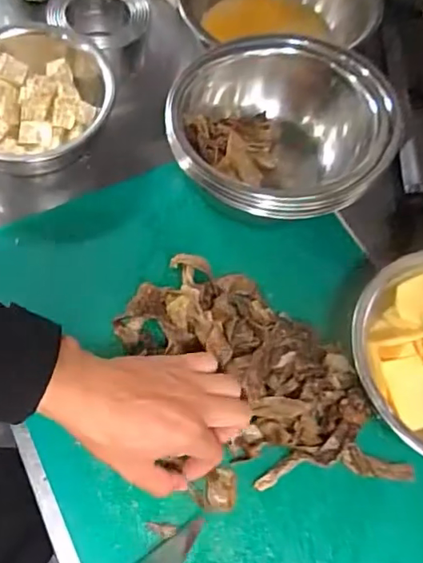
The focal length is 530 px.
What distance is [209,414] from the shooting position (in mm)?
371

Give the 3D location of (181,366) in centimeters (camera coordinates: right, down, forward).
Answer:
(-2.5, 6.4, 39.2)

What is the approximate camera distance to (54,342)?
353 mm

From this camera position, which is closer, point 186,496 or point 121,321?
point 186,496

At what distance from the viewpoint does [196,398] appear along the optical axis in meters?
0.37

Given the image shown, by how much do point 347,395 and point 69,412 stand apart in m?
0.23

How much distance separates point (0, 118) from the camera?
1.783 feet

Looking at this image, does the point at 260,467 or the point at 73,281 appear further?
the point at 73,281

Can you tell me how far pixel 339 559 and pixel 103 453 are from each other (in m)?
0.20

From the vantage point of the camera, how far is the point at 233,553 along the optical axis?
1.315ft

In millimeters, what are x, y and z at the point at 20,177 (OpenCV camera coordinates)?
(-206, -109, 548)

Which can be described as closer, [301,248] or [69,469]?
[69,469]

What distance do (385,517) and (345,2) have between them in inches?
21.76

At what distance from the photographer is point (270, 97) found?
543mm

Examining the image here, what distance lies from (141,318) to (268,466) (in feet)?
0.52

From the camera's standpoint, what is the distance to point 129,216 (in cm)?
50.2

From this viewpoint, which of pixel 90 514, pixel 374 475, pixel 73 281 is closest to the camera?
pixel 90 514

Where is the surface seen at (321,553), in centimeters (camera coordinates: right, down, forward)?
(7.8, 20.5, 41.2)

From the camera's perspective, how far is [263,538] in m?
0.41

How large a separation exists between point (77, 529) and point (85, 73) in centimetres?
47.9

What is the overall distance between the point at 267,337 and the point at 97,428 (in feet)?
0.57

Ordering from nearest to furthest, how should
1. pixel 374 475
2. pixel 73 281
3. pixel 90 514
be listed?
pixel 90 514 < pixel 374 475 < pixel 73 281

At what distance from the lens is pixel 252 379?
0.43 meters
